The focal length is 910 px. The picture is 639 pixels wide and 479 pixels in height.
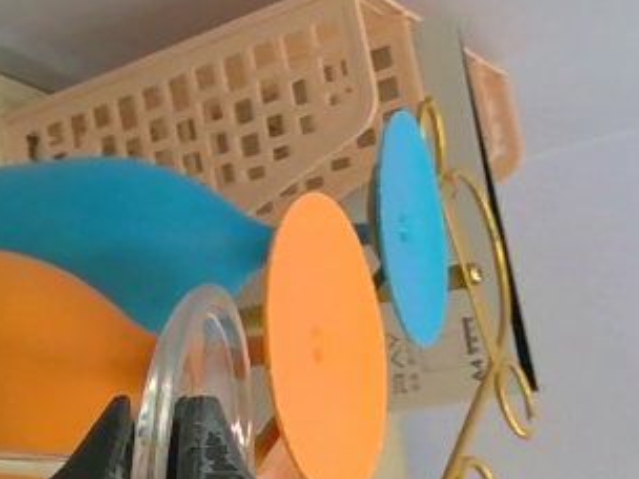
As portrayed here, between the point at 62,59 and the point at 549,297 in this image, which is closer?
the point at 62,59

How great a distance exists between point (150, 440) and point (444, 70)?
473mm

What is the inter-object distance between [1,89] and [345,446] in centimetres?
49.1

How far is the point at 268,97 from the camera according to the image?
53.3cm

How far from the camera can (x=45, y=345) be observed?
24.3cm

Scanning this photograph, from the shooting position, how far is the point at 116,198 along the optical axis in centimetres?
31.2

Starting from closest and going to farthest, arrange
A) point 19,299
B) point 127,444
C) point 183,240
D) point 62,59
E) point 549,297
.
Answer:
point 127,444, point 19,299, point 183,240, point 62,59, point 549,297

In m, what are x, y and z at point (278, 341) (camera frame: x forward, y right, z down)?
(0.201, -0.010, 0.023)

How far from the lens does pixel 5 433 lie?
235mm

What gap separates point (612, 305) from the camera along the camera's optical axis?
1.102 meters

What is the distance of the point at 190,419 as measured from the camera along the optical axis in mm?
127

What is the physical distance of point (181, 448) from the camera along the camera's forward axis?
115 mm

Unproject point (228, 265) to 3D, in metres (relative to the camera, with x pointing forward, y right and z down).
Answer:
(0.304, -0.032, 0.009)

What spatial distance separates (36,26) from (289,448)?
496 millimetres

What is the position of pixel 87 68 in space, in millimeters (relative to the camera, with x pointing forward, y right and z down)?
(695, -183, -134)

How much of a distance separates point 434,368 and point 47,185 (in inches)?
11.89

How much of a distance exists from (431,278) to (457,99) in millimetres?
271

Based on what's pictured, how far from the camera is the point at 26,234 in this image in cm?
31.1

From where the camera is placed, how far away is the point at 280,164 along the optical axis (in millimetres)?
525

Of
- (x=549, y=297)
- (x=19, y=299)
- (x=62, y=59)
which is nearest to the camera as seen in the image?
(x=19, y=299)

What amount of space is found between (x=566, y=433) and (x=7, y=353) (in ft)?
3.156
